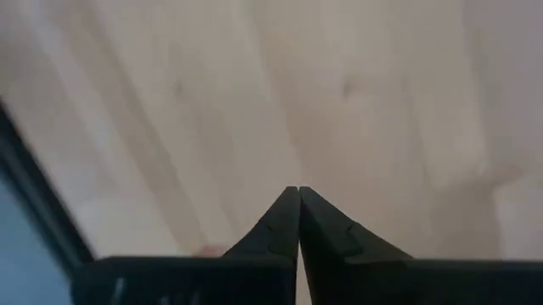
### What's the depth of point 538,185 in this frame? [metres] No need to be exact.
0.22 metres.

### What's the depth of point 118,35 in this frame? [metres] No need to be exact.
0.18 metres.

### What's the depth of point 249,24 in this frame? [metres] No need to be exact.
0.19 metres.

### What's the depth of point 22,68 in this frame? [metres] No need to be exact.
0.19 metres.

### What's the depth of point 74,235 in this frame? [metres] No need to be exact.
0.22 metres.

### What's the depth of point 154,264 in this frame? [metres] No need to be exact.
0.03 metres.

